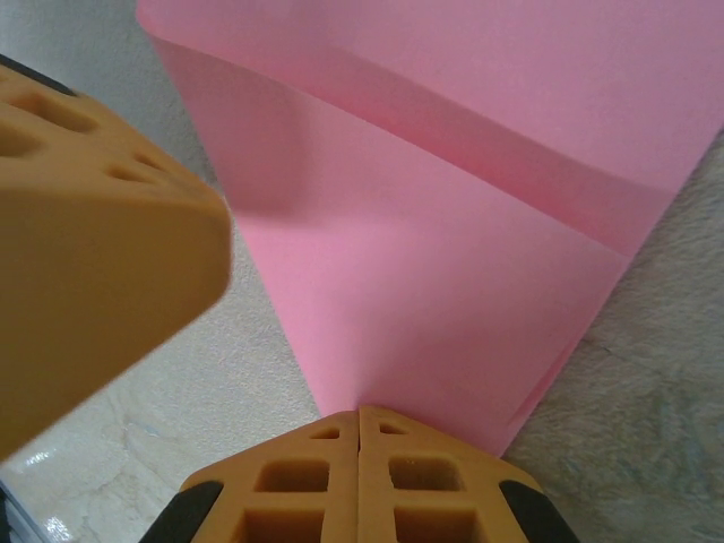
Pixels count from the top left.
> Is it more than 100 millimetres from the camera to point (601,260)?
No.
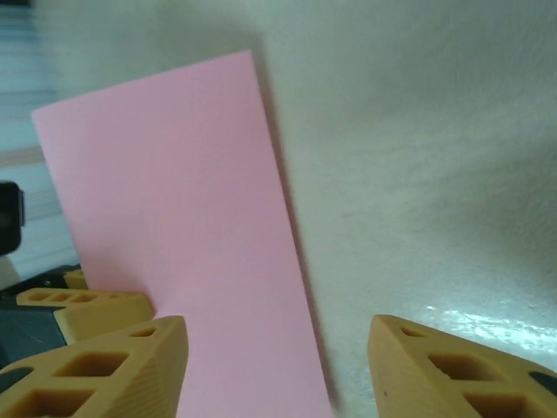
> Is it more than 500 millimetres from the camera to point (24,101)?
Yes.
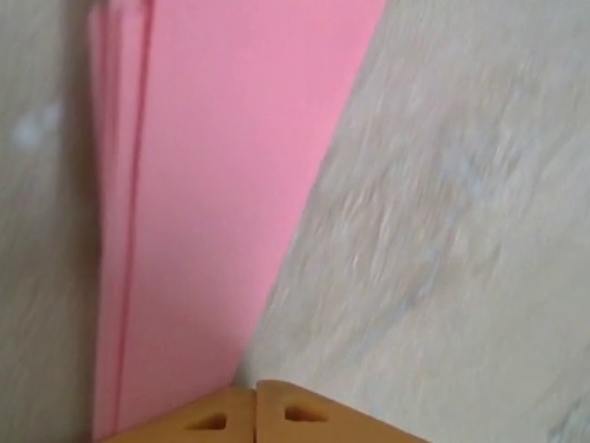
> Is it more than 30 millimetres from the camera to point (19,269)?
Yes.
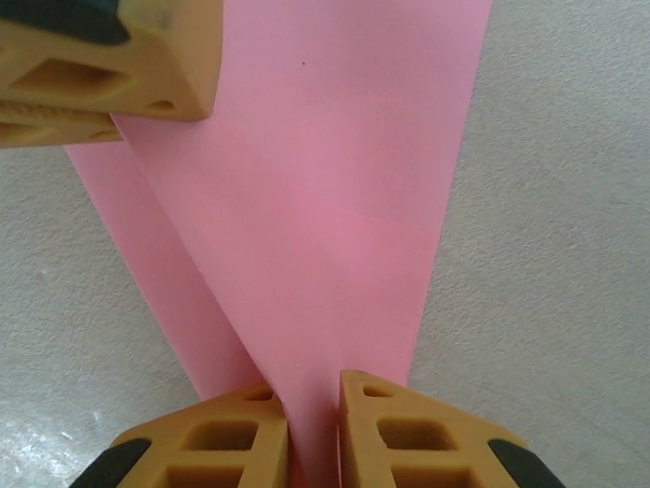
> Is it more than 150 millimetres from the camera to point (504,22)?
No.
